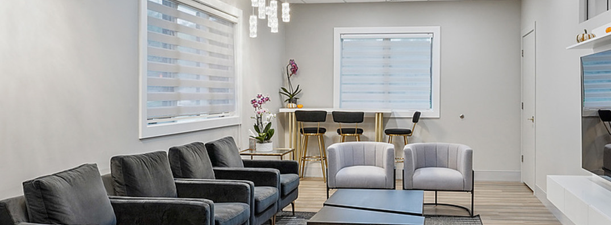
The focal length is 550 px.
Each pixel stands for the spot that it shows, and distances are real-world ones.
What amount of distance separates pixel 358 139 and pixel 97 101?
4.43 meters

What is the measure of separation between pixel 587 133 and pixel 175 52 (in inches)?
134

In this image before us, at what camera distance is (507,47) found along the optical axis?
7.36 metres

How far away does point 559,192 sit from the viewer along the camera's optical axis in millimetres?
3741

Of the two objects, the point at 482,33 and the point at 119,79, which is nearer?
the point at 119,79

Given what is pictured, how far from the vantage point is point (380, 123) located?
24.9ft

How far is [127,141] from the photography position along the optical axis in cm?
422

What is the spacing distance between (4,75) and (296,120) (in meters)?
4.98

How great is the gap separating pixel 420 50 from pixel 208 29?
3321 mm

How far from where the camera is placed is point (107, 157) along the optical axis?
3.98 m

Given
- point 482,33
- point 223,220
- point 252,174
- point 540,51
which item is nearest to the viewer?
point 223,220

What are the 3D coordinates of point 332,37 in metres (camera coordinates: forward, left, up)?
(7.95, -0.40, 1.08)

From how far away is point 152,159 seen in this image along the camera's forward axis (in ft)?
13.1

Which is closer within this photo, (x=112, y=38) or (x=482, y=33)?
(x=112, y=38)

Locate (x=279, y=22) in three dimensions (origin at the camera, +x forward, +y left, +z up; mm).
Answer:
(7923, 348, 1278)

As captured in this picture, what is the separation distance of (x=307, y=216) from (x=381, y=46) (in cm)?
330

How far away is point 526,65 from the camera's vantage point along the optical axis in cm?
683

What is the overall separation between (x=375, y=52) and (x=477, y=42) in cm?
143

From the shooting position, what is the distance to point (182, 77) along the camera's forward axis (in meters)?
5.10

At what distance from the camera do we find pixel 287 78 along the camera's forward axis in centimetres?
807

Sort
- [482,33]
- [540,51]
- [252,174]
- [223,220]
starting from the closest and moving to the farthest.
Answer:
[223,220] → [252,174] → [540,51] → [482,33]

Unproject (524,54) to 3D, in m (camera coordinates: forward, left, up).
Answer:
(7.04, -2.88, 0.77)

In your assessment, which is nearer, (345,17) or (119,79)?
(119,79)
